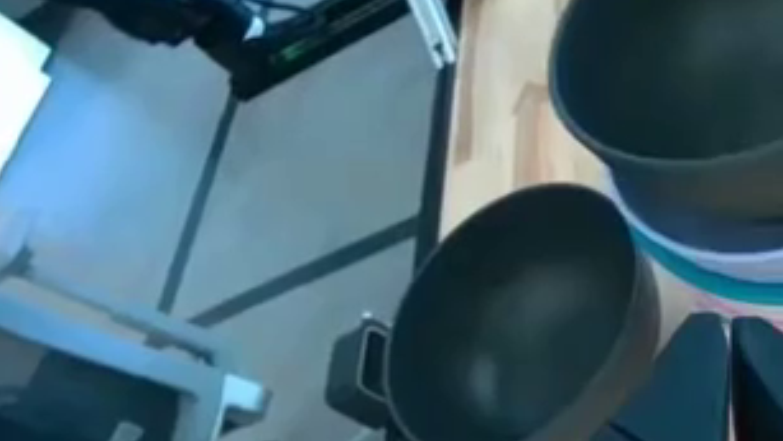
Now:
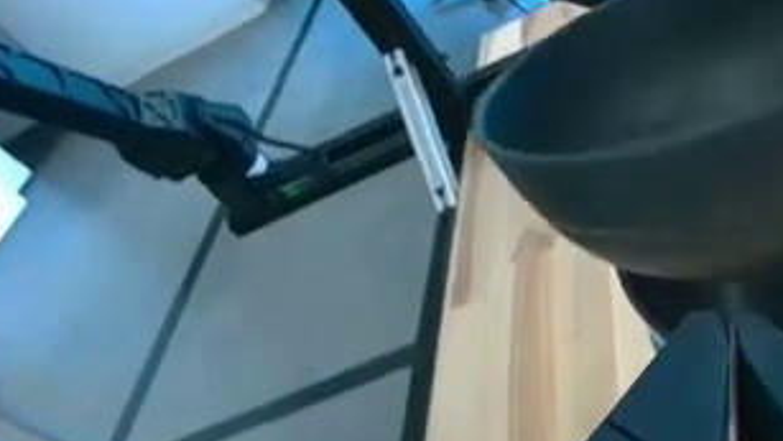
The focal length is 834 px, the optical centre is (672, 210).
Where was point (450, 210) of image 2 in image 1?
[449, 66]
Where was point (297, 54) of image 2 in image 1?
out of view
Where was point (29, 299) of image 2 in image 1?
[65, 175]
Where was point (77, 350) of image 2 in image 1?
[117, 222]
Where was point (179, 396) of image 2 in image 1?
[216, 263]
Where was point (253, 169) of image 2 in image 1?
[250, 32]
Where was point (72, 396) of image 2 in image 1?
[117, 266]
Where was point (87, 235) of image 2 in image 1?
[113, 111]
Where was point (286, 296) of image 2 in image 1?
[311, 165]
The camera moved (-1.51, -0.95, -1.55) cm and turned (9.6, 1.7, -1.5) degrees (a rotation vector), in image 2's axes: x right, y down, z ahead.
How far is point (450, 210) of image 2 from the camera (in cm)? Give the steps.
Same point in image 1: (449, 66)
Lens distortion: small
With the camera's turn undone = (449, 66) rotated by (-9.6, -1.7, 1.5) degrees = (428, 200)
Disparity in x = 428 − 450 = -22 px
Pixels from centre = 428 − 672 = -244 px
Depth = (focal length × move right − pixels from centre × move ahead) ÷ disparity = (834 × (-1.51) − (-244) × (-1.55)) ÷ (-22) = (-1259.34 − 378.2) ÷ (-22) = -1637.54 ÷ (-22) = 74.4 cm
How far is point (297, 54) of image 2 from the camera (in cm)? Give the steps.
Same point in image 1: out of view, so can't triangulate
Estimated depth ≈ 361.3 cm
